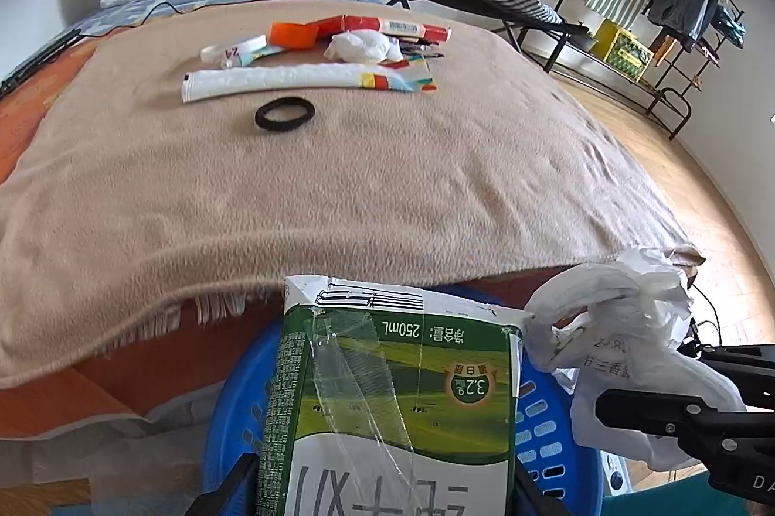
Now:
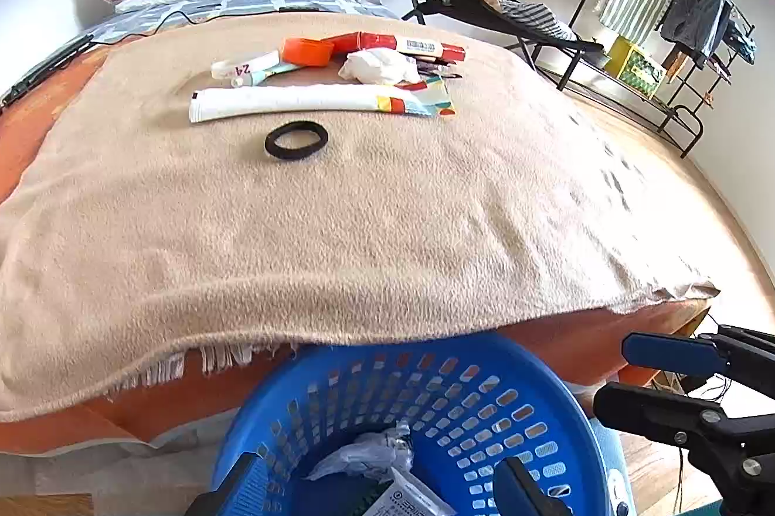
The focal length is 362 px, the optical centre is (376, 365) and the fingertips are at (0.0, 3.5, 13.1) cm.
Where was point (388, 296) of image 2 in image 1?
[374, 248]
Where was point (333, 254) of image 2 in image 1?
[321, 213]
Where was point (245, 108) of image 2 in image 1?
[235, 87]
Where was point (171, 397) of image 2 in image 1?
[165, 364]
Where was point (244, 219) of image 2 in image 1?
[237, 184]
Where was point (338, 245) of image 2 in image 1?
[326, 205]
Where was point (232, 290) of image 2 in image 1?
[226, 245]
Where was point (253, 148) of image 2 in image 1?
[243, 122]
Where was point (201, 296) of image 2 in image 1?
[197, 251]
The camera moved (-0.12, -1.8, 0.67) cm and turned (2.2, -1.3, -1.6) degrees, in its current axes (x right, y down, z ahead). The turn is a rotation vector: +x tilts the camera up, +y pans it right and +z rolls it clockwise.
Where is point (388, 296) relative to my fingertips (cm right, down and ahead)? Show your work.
Match in image 1: (374, 248)
Lens distortion: too large to triangulate
Depth by eye: about 15.9 cm
Right of the camera = (x - centre x) * depth / focal length = (388 - 376) * 15.9 / 362 = 0.5 cm
Down from the camera = (y - centre y) * depth / focal length = (296 - 365) * 15.9 / 362 = -3.0 cm
From the fingertips = (right, down, depth) - fingertips = (0.5, -3.0, 15.9) - (0.0, 3.5, 13.1) = (0.5, -6.5, 2.8) cm
Between the fingers? no
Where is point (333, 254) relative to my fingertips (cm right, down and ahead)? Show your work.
Match in image 1: (321, 213)
Lens distortion: too large to triangulate
Depth by eye: about 16.5 cm
Right of the camera: about -2.0 cm
Down from the camera: about -5.3 cm
From the fingertips = (right, down, depth) - fingertips = (-2.0, -5.3, 16.5) - (0.0, 3.5, 13.1) = (-2.0, -8.8, 3.4) cm
Between the fingers? no
